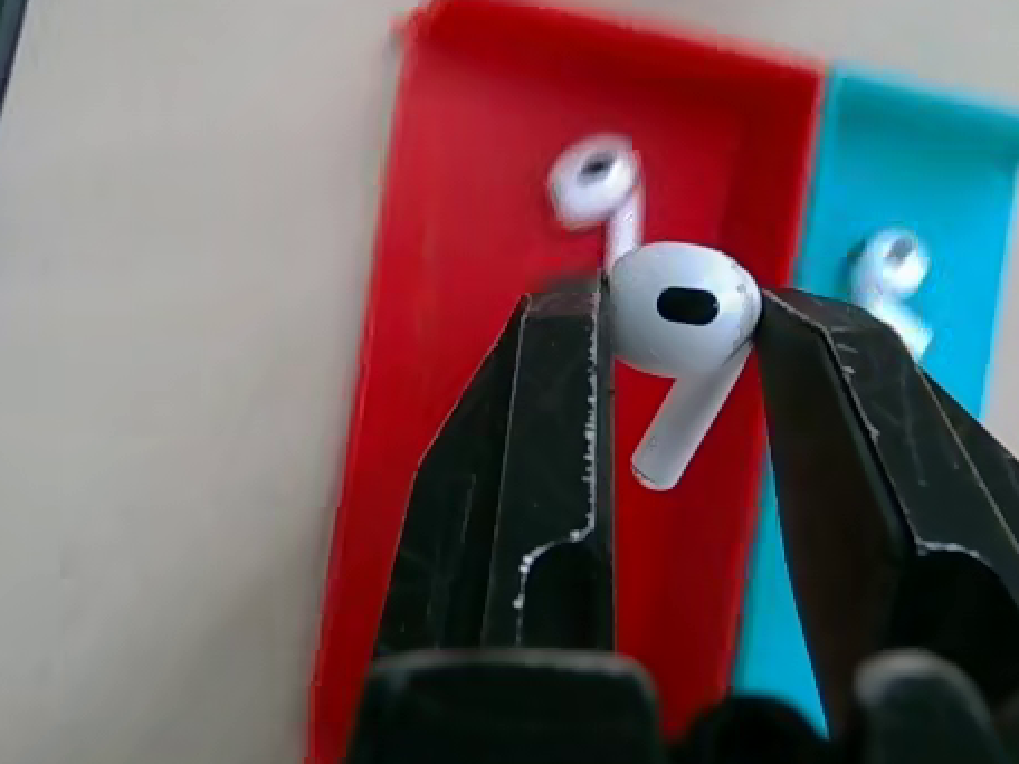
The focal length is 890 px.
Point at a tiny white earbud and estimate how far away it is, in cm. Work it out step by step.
Location: (595, 179)
Edges: (554, 212), (641, 193)
Span in pixels = sqrt((641 - 554)^2 + (212 - 193)^2) = 89 px
Physical span: about 1.7 cm
Depth = focal length * physical span / span in pixels = 890 * 1.7 / 89 = 17.0 cm
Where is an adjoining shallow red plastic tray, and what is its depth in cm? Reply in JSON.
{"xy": [510, 77], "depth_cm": 17.1}
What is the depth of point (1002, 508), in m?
0.064
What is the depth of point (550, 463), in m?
0.064
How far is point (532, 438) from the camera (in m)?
0.066
